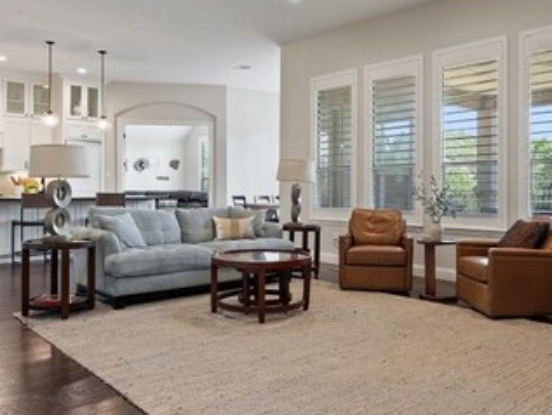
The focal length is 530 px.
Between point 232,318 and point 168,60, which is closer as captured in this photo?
point 232,318

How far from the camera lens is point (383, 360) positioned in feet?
10.4

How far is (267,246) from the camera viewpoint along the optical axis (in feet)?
18.3

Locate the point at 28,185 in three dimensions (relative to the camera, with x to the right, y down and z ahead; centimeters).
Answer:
(-399, -37, 890)

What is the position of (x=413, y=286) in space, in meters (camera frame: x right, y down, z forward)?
(1.45, 0.82, 5.51)

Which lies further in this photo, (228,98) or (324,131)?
(228,98)

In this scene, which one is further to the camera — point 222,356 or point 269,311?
point 269,311

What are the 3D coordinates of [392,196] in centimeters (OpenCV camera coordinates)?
(144, -15, 643)

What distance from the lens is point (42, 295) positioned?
4874 mm

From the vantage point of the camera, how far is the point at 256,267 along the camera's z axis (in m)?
4.04

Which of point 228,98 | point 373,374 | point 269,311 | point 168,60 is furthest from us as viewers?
point 228,98

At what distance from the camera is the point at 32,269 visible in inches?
271

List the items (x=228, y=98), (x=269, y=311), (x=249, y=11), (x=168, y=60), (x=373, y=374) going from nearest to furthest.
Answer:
(x=373, y=374)
(x=269, y=311)
(x=249, y=11)
(x=168, y=60)
(x=228, y=98)

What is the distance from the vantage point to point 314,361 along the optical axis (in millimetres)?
3177

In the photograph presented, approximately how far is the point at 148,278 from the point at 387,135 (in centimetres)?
336

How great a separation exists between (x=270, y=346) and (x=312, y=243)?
411 centimetres

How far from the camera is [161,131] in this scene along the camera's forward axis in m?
13.7

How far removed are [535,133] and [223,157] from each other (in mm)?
6743

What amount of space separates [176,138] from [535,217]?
10.6 m

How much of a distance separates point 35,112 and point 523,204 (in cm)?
843

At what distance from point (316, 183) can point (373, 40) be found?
2.07 m

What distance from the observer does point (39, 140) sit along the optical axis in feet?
32.5

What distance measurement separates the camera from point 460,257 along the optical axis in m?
4.72
